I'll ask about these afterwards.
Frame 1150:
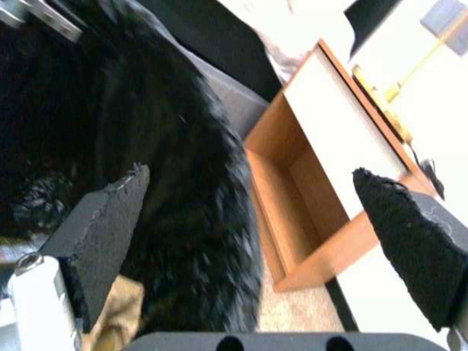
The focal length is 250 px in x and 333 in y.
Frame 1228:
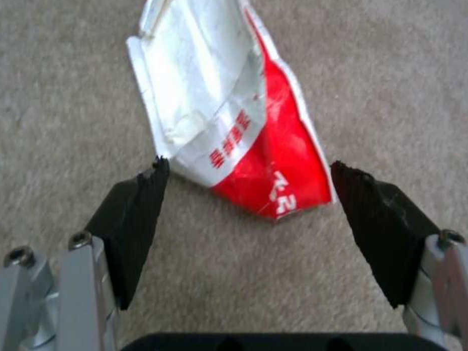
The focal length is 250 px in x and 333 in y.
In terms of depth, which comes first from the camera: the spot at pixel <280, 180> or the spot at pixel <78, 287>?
the spot at pixel <78, 287>
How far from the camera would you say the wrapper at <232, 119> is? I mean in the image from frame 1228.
124 mm
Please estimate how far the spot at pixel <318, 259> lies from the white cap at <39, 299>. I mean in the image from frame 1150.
697 mm
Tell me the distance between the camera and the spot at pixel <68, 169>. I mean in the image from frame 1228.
123 mm
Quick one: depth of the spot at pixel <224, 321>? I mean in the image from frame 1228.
129 mm
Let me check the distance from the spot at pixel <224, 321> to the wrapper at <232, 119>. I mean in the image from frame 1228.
79 mm
